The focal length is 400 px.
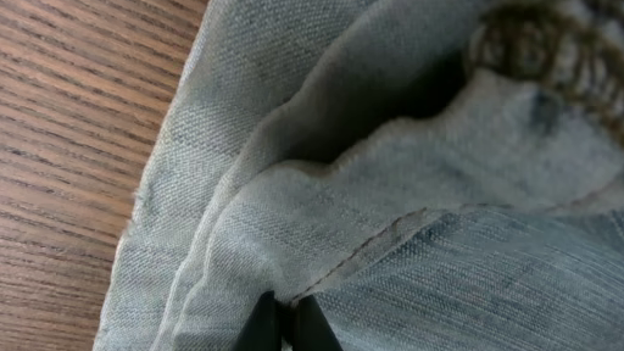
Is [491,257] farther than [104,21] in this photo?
Yes

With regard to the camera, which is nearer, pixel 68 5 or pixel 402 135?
pixel 68 5

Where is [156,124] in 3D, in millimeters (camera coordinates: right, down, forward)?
(-31, -10, 78)

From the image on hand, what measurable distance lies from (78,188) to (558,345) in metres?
0.15

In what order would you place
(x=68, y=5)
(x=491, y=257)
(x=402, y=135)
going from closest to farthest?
(x=68, y=5), (x=402, y=135), (x=491, y=257)

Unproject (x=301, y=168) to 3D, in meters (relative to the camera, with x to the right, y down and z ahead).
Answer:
(-0.002, -0.002, 0.088)

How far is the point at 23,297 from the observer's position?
0.09m

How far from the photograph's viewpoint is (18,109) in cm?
7.1

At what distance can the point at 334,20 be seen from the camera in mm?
77

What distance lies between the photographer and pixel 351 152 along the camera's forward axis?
8.8 cm

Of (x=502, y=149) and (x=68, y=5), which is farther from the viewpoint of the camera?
(x=502, y=149)

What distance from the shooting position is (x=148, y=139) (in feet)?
0.26

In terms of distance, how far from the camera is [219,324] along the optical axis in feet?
0.33

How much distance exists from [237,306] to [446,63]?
0.07 meters

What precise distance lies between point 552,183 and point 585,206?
18 millimetres

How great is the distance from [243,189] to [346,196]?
0.077 feet

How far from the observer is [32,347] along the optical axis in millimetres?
94

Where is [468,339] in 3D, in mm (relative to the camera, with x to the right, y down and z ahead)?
(48, 51, 125)

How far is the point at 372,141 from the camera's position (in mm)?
87

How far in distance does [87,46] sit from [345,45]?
0.05m

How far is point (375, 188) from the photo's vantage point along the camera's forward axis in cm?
9.2

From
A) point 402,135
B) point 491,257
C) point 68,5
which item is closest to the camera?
point 68,5
